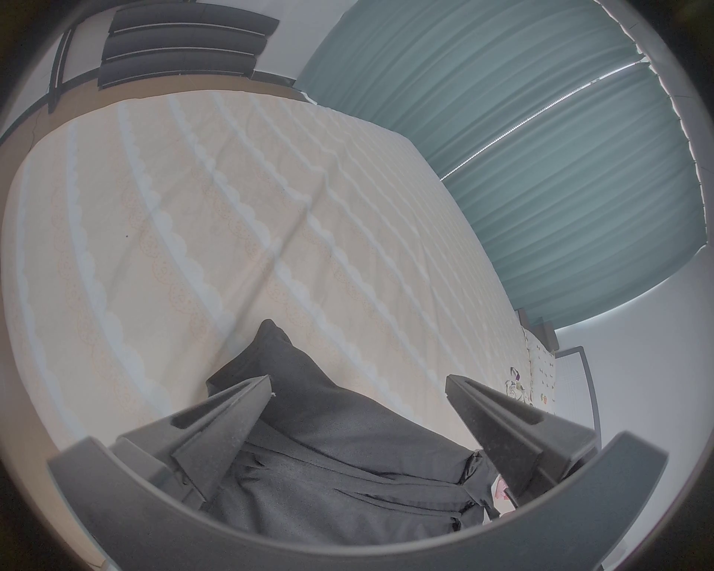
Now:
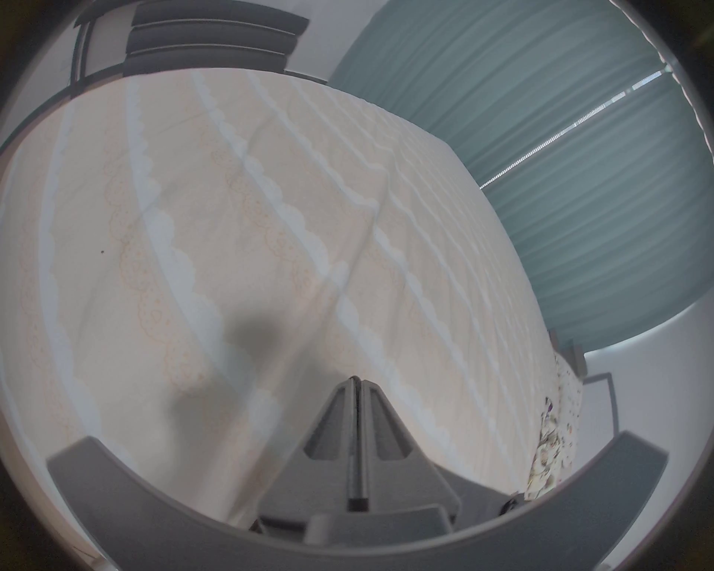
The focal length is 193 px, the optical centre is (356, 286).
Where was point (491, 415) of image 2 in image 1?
[428, 367]
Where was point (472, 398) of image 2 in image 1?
[402, 347]
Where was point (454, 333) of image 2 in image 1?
[380, 293]
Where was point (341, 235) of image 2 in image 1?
[280, 221]
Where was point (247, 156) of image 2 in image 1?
[215, 171]
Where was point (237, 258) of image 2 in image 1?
[211, 238]
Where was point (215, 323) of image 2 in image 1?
[198, 274]
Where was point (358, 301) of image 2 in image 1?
[291, 264]
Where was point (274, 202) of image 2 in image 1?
[234, 202]
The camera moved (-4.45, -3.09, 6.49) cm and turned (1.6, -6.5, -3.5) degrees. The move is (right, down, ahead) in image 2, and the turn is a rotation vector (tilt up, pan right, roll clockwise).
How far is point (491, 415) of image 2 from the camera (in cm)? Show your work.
In image 1: (428, 367)
Lens distortion: too large to triangulate
Depth by eye ≈ 19.3 cm
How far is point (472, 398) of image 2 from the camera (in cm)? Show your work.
In image 1: (402, 347)
Lens distortion: too large to triangulate
Depth by eye ≈ 17.8 cm
